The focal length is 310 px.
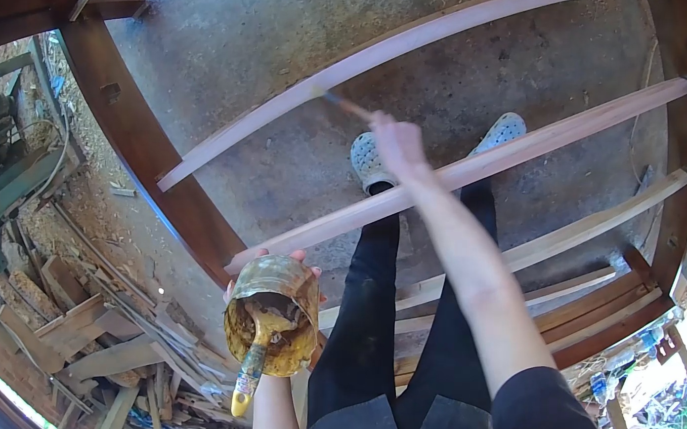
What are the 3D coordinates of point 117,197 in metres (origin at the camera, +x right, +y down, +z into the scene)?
(-1.150, -0.085, 1.236)

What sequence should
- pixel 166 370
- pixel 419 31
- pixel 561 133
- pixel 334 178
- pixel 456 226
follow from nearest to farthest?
pixel 456 226
pixel 419 31
pixel 561 133
pixel 334 178
pixel 166 370

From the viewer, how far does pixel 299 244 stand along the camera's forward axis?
0.797 m

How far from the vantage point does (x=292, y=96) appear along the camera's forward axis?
587 mm

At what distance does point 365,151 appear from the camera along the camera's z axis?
3.109 ft

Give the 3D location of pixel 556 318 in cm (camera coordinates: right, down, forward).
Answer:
(96.1, 47.2, 106.6)

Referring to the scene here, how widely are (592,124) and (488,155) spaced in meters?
0.310

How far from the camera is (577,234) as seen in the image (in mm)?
694

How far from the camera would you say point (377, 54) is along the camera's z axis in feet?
1.719

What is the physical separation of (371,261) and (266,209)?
580 millimetres

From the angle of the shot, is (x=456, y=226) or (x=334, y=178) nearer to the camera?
(x=456, y=226)

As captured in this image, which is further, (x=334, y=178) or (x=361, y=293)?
(x=334, y=178)

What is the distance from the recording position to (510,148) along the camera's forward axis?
59.7 centimetres

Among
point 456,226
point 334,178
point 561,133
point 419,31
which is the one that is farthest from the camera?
point 334,178

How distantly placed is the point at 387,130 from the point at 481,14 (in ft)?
0.992

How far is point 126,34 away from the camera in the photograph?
32.17 inches

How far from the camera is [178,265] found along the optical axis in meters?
1.427

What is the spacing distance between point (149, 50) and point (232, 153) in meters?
0.556

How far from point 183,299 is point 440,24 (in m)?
1.819

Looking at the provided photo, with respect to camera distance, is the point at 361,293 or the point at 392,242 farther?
the point at 392,242

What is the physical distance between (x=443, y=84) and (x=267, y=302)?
0.828 meters

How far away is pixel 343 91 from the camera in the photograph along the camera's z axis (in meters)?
0.938

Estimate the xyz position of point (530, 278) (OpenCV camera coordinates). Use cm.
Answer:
(90.5, 31.0, 125.3)
